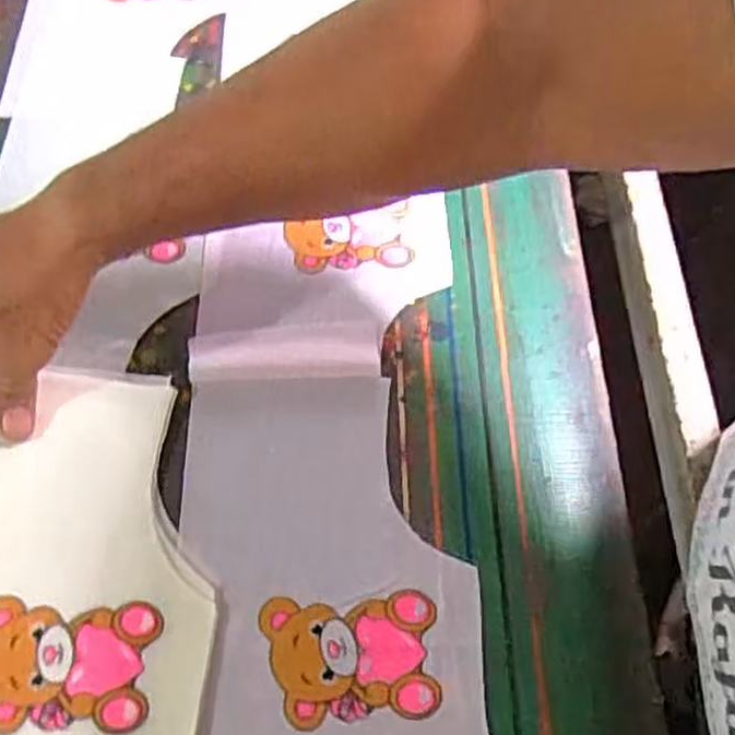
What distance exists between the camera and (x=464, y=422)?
1.542 feet

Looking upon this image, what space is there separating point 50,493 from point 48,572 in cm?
4.3

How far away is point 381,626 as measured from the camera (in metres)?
0.411

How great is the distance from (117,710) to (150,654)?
0.028 meters

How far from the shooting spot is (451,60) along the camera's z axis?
1.062 ft

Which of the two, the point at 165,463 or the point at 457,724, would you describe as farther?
the point at 165,463

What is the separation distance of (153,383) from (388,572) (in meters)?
0.169

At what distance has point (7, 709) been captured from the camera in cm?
37.6

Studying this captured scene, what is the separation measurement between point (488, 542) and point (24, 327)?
264mm

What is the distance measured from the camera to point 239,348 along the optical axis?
0.475 meters

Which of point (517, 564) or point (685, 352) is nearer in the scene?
point (517, 564)

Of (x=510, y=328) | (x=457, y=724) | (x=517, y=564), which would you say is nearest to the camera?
(x=457, y=724)

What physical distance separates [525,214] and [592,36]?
23.0cm

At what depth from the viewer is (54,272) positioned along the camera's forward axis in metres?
0.381

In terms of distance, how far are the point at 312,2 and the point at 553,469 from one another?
0.421m

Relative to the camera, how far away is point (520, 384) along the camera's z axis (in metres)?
0.483

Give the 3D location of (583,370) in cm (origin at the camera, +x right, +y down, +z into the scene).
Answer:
(12.9, 0.2, 49.8)

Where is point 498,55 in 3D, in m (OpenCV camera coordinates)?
(0.050, -0.122, 0.318)

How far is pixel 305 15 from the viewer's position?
641mm

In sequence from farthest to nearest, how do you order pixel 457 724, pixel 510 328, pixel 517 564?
pixel 510 328 → pixel 517 564 → pixel 457 724

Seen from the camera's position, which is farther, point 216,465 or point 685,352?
point 685,352

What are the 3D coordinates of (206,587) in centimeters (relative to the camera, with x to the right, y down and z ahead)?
(-8.3, 11.2, 41.1)

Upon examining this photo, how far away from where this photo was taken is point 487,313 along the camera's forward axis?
50.5 centimetres
